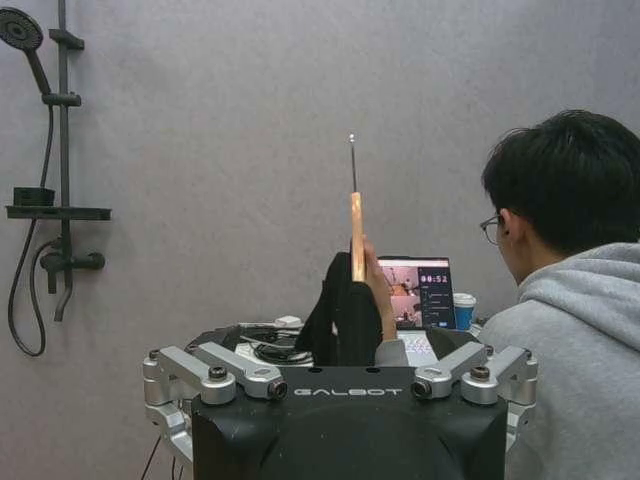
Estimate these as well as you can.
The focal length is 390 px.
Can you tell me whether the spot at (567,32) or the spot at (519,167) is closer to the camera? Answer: Of the spot at (567,32) and the spot at (519,167), the shallower in depth is the spot at (519,167).
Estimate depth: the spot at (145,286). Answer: In this image, the depth of the spot at (145,286) is roughly 4.6 ft.
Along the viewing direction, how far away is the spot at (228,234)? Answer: Relative to the camera, the spot at (228,234) sits at a depth of 4.6 ft.
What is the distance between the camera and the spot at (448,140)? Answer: The camera is separated from the spot at (448,140) by 4.7 ft.
